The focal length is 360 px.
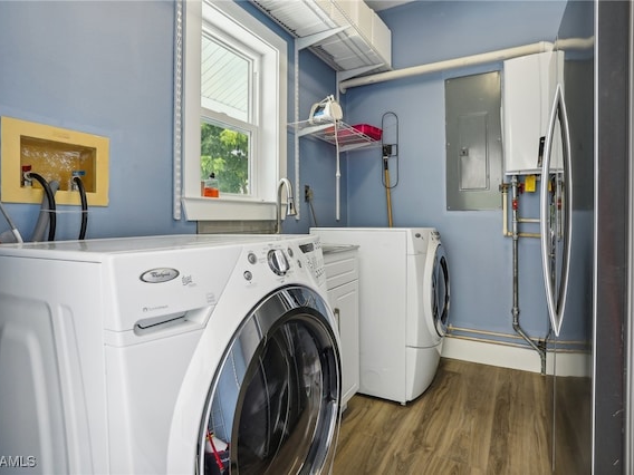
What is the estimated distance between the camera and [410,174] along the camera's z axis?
2950mm

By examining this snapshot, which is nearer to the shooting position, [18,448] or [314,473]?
[18,448]

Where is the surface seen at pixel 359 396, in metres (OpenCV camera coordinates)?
(0.26, 0.96, 2.19)

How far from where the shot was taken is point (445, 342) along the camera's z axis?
2.82 m

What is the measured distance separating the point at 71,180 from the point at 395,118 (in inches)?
94.6

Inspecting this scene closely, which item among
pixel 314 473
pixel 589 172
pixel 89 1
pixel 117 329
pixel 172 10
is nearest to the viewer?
pixel 117 329

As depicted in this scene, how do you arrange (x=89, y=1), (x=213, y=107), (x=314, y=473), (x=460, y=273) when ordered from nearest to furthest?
1. (x=314, y=473)
2. (x=89, y=1)
3. (x=213, y=107)
4. (x=460, y=273)

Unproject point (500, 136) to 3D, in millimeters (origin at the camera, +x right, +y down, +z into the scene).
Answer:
(1316, -724, 2613)

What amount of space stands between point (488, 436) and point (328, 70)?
272cm

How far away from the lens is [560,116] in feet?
3.73

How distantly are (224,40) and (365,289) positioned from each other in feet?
5.50

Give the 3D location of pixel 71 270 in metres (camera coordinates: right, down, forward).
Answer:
(-0.44, 0.06, 0.66)

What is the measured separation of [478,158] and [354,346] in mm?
1678

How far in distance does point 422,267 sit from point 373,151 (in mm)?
1323

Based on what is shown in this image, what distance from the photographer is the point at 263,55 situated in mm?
2374

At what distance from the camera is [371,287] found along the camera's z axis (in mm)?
2146

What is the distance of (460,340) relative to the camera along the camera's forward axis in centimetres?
277

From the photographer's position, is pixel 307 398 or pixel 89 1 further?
pixel 89 1

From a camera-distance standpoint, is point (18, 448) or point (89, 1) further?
point (89, 1)

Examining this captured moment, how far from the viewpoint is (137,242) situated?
1.06 metres

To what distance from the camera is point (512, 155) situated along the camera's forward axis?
2.38 metres

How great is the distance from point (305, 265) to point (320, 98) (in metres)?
2.15

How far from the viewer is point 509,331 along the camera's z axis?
2.60 m
